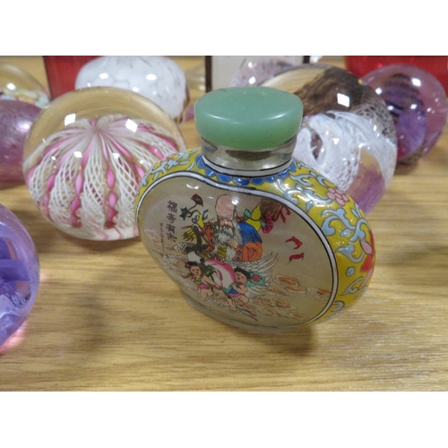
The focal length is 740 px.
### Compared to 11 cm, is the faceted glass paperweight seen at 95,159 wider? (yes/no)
No.

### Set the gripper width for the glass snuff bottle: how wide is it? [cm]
Roughly 8.2 cm.

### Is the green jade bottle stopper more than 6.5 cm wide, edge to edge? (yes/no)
No.

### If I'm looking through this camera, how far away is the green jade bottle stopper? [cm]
Roughly 22.6 cm.

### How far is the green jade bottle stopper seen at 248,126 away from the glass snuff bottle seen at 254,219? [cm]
Roughly 3.0 cm.

